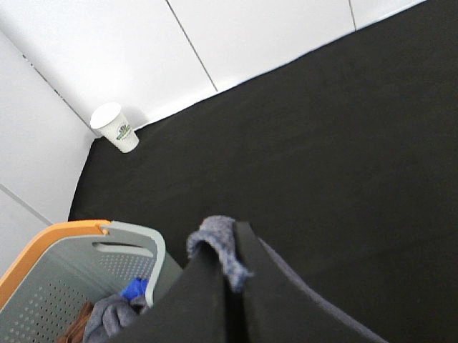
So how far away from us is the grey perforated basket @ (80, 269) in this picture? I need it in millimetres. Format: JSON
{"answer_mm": 576}
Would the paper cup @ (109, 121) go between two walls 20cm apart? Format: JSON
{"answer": true}
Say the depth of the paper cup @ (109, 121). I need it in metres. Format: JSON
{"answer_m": 0.917}
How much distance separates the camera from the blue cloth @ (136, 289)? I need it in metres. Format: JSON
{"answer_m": 0.568}
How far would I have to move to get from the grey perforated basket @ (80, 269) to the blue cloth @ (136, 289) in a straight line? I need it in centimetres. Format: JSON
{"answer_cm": 9.7}
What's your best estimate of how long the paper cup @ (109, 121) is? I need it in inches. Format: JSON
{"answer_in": 5.6}
